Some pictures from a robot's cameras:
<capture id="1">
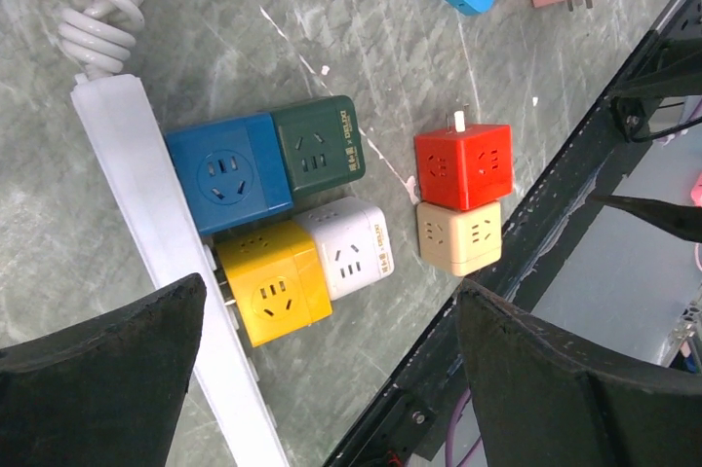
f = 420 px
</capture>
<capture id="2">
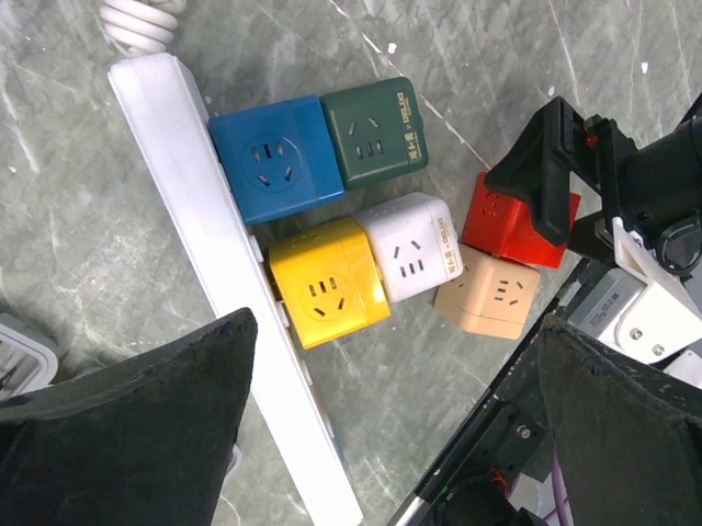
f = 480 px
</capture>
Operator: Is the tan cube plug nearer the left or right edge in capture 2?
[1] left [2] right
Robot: 2
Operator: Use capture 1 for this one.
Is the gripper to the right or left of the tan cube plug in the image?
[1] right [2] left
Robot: 2
